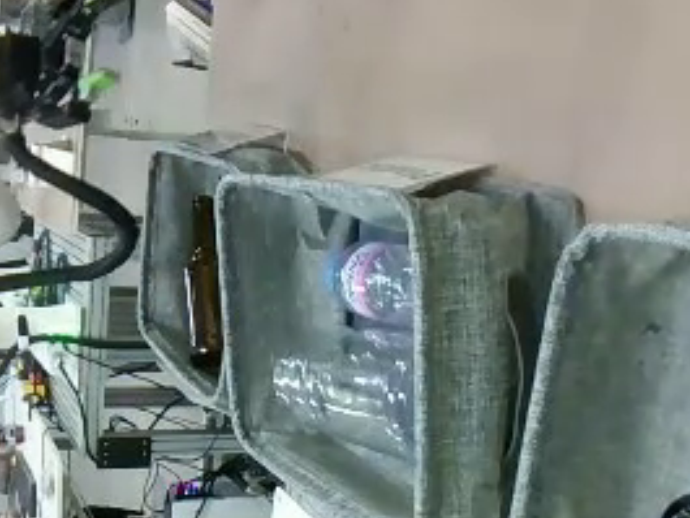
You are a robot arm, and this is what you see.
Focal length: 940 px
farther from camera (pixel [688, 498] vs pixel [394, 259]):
Pixel [394, 259]
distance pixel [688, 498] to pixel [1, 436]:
3086 millimeters
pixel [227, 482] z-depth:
2718 millimeters
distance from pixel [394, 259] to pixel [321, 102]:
262 millimeters
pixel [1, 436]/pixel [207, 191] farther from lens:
Pixel [1, 436]
